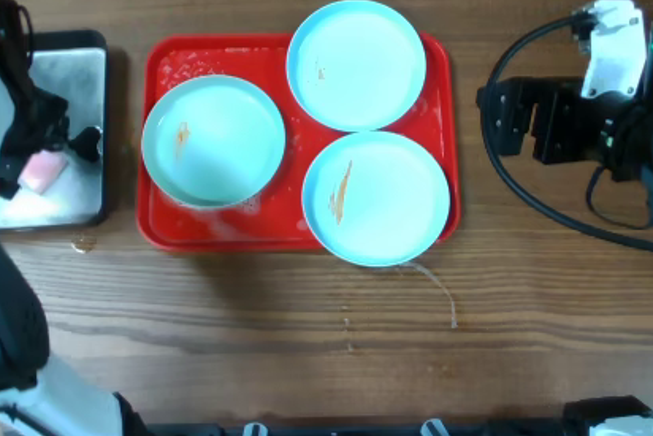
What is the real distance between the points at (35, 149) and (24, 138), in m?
0.042
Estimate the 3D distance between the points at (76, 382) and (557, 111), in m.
0.461
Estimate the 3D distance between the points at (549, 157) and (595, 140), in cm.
3.9
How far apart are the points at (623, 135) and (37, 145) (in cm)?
57.9
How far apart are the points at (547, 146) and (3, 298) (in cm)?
41.7
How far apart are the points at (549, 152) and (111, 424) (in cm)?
45.8
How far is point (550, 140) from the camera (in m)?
0.584
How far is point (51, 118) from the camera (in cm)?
78.5
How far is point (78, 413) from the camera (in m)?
0.606
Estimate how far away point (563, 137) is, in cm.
58.8
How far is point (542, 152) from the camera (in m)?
0.588
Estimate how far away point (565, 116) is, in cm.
58.1
